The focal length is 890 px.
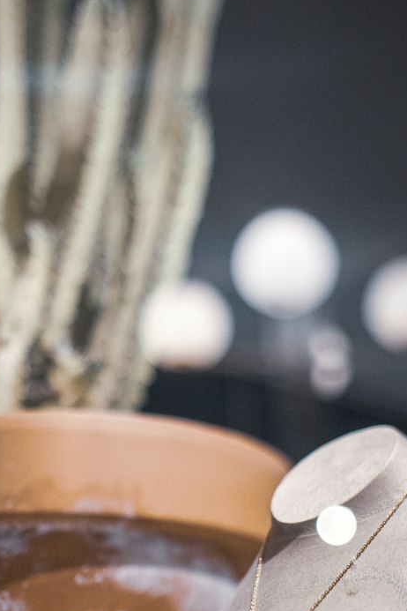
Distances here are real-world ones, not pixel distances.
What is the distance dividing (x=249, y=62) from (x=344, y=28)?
0.61ft

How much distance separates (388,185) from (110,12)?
57.4 inches

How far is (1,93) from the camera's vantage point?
2.72ft

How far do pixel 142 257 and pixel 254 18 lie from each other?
978mm

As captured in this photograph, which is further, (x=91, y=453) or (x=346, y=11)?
(x=346, y=11)

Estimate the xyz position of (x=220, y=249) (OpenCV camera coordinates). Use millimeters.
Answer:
(42, -138, 2353)

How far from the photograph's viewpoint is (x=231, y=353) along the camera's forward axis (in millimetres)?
2550

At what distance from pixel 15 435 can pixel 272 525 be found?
179 mm

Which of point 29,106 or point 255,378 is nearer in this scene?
point 29,106

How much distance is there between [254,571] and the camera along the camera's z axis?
19.4 inches

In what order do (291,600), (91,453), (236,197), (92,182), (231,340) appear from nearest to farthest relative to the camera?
(291,600), (91,453), (92,182), (236,197), (231,340)

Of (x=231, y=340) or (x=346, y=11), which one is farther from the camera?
(x=231, y=340)

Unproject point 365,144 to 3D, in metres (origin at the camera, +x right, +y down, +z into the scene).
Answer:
(0.36, -0.35, 2.11)

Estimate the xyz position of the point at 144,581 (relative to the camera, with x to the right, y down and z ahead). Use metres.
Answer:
(-0.04, 0.18, 0.57)

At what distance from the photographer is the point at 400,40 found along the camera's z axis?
1830 mm

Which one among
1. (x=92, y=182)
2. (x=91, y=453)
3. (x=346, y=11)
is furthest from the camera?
(x=346, y=11)

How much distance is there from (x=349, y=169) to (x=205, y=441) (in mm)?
1693

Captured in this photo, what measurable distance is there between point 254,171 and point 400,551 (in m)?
1.76

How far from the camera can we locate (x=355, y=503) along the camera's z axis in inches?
18.4

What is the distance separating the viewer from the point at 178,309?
81.7 inches

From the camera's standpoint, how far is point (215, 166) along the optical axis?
209 cm

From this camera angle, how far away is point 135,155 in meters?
0.97

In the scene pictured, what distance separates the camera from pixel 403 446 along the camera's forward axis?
489 mm
